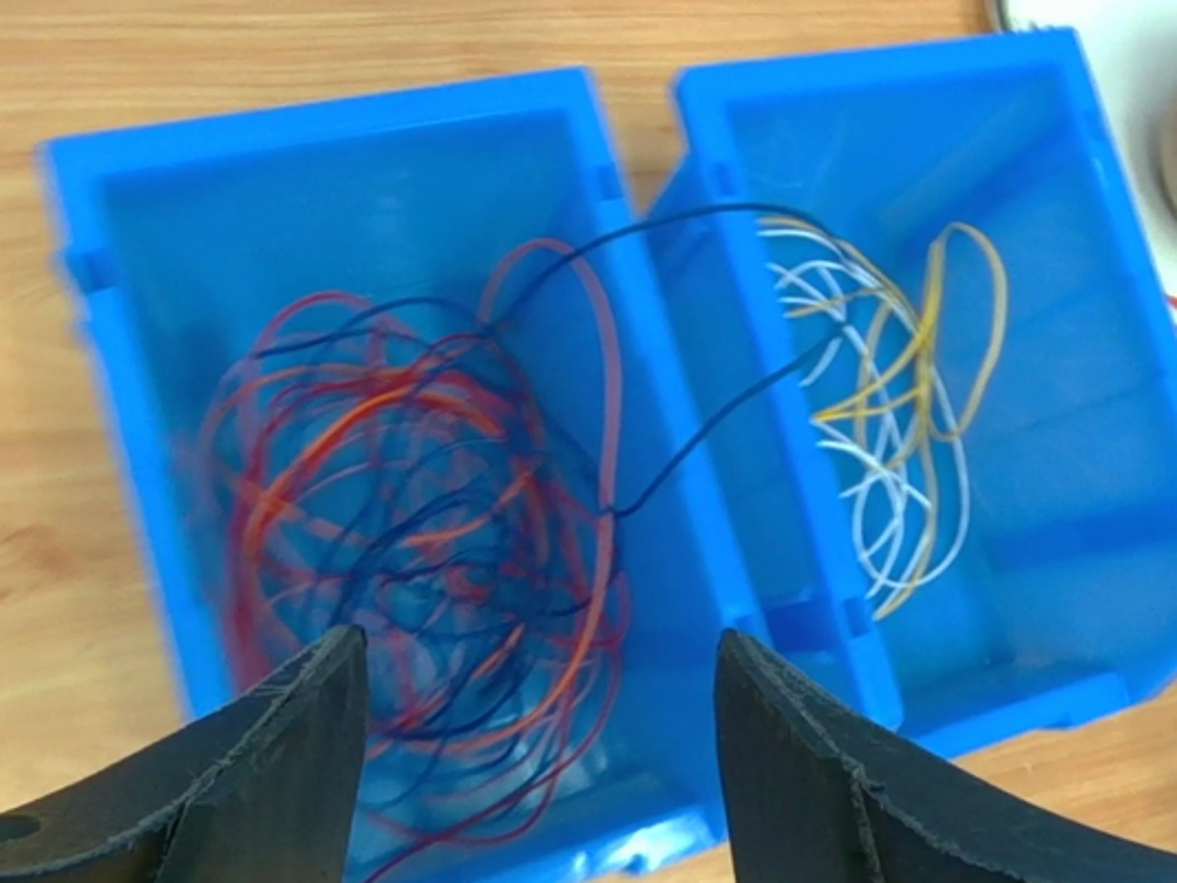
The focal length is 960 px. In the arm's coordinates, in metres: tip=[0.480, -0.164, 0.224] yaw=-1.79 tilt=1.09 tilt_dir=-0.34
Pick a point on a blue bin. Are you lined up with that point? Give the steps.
Blue bin: at (915, 137)
Where the gripper would land if lowered vertically: (415, 699)
Gap right in the image ≈ 0.169 m
Gap up in the image ≈ 0.204 m
Image right, in the arm's axes = (cos(yaw), sin(yaw)) = (cos(-1.79), sin(-1.79)) = (-0.217, -0.976)
Image up, in the arm's axes = (-sin(yaw), cos(yaw)) = (0.976, -0.217)
Move = gap right × image right + gap up × image up = 0.169 × (-0.217, -0.976) + 0.204 × (0.976, -0.217) = (0.162, -0.209) m
New position = tip + move = (0.480, -0.164) + (0.162, -0.209) = (0.642, -0.373) m
Length of the move = √(0.162² + (-0.209)²) = 0.264 m
Lined up (within 0.02 m)? 0.264 ≥ 0.02, so no
